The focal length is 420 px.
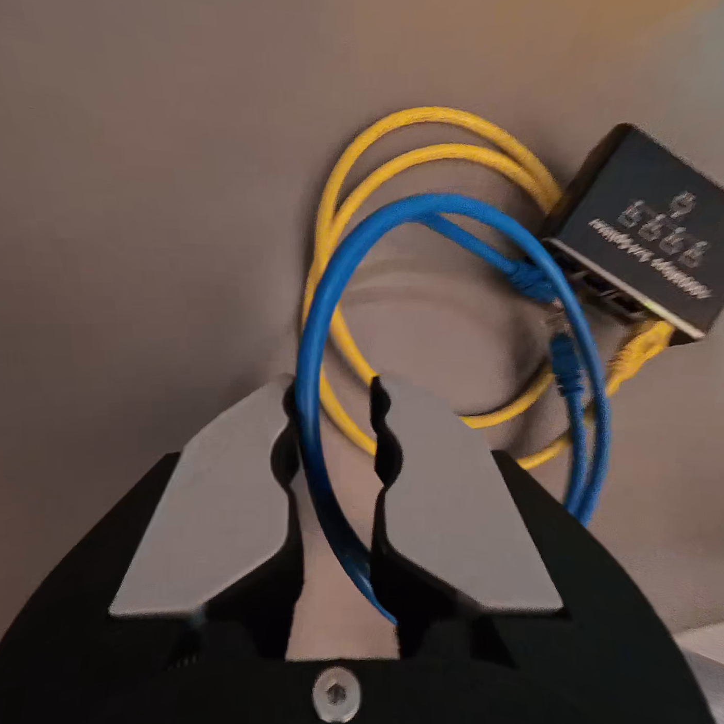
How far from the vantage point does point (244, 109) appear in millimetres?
185

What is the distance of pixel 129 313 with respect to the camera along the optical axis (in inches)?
6.22

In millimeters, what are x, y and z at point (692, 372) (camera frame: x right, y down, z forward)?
(192, 8, 255)

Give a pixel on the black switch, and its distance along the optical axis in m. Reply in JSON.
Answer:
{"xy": [652, 229], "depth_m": 0.197}

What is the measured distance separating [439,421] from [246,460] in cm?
4.8

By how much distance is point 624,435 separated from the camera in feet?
0.761

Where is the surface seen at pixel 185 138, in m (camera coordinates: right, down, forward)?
(-0.072, -0.088, 0.175)

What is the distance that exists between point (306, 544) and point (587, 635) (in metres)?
0.129

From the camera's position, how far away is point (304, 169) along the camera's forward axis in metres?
0.190

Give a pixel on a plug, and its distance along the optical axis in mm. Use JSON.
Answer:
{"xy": [642, 343], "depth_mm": 199}

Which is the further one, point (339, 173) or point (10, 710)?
point (339, 173)

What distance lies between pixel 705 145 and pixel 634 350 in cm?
17.2

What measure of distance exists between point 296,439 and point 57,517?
0.107 m

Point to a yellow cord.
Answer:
(437, 122)

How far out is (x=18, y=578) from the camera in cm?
13.3

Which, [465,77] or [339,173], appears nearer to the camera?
[339,173]

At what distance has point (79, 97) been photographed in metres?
0.163

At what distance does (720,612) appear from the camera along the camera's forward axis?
0.238 meters

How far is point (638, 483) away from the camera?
0.231 m

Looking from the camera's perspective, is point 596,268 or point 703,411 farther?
point 703,411

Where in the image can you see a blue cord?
(314, 337)
